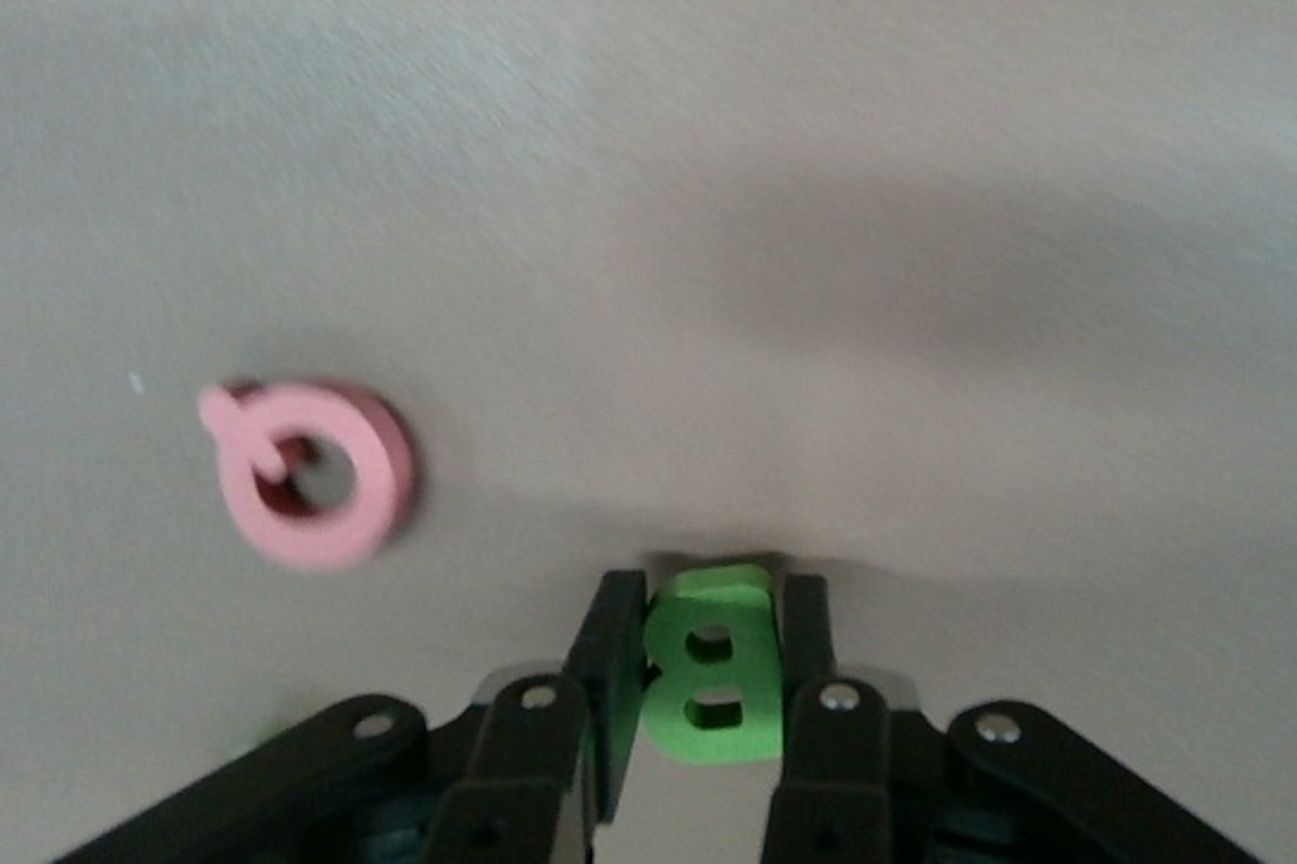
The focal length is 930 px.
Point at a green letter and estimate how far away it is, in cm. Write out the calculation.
Pixel: (705, 670)
Edges: (710, 567), (710, 765)
Size in pixels = 765 - 567 = 198 px
Real size ≈ 3.1 cm
Depth = focal length × real size / size in pixels = 930 × 3.1 / 198 = 14.6 cm
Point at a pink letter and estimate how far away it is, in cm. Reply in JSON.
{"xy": [310, 474], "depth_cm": 16.9}
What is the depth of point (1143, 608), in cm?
16.4
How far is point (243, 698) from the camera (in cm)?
17.7
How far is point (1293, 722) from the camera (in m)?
0.166
